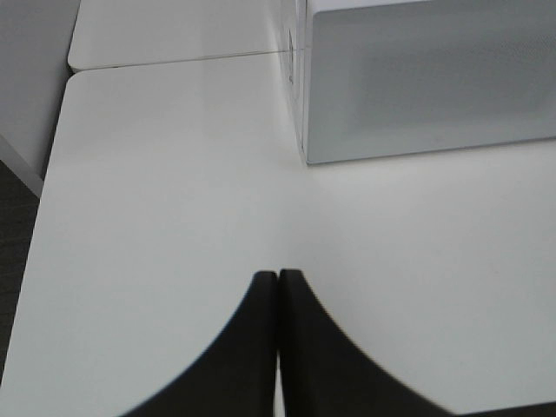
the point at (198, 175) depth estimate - 60.5 cm
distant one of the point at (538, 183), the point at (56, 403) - The point at (538, 183)
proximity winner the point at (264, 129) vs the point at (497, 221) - The point at (497, 221)
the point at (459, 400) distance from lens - 43.7 cm
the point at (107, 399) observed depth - 45.6 cm
